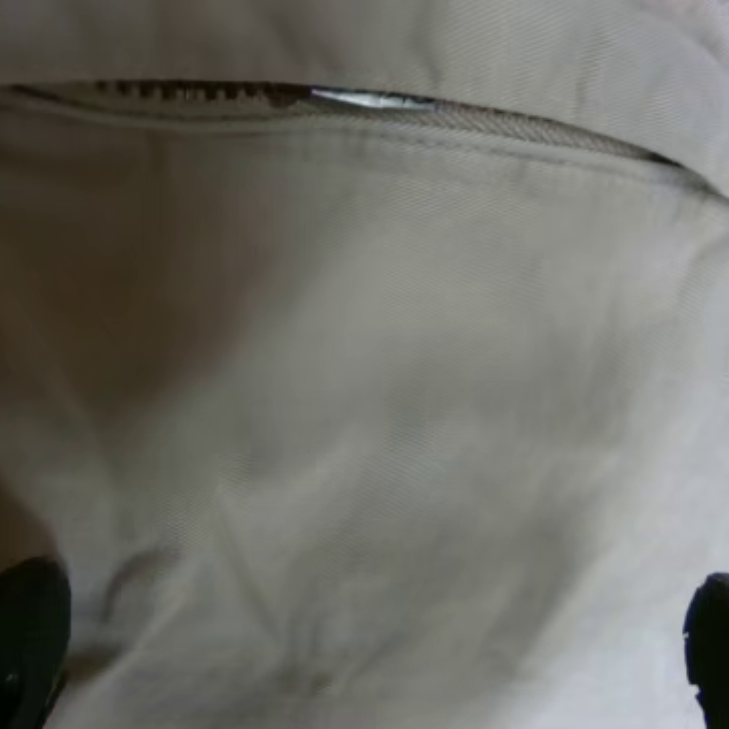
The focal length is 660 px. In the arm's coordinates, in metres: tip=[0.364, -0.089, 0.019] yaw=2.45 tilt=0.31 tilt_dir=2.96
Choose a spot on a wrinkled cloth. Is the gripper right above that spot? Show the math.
Wrinkled cloth: pixel (391, 385)
Spot straight below the gripper: (337, 506)
Error right in the picture ≈ 0.010 m
Error up in the picture ≈ 0.023 m
Picture right, in the arm's axes = (cos(yaw), sin(yaw)) = (cos(2.45), sin(2.45)) = (-0.770, 0.638)
Picture up, in the arm's axes = (-sin(yaw), cos(yaw)) = (-0.638, -0.770)
Move = error right × picture right + error up × picture up = 0.010 × (-0.770, 0.638) + 0.023 × (-0.638, -0.770) = (-0.022, -0.011) m
Goal = tip + move = (0.364, -0.089) + (-0.022, -0.011) = (0.342, -0.100) m
Length of the move = √((-0.022)² + (-0.011)²) = 0.025 m
Lined up (within 0.02 m)? 0.025 ≥ 0.02, so no
